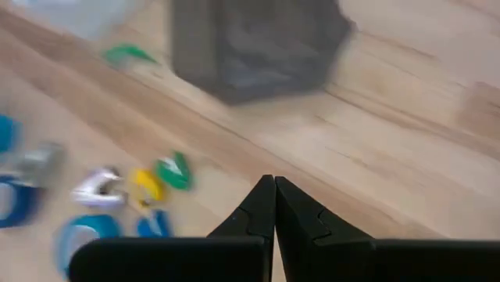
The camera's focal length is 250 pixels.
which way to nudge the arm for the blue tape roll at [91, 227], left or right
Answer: left
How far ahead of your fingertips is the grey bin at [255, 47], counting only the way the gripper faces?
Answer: about 19.6 cm
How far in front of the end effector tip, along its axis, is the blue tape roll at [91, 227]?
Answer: about 11.0 cm
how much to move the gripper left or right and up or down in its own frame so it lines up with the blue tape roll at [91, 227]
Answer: 17.1 cm left, 11.3 cm down
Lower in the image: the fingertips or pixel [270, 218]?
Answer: pixel [270, 218]
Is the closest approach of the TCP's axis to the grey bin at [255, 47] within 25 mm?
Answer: no
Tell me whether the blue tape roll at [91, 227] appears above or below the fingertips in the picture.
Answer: below
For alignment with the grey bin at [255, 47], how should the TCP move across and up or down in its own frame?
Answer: 0.6 cm left, 5.5 cm up
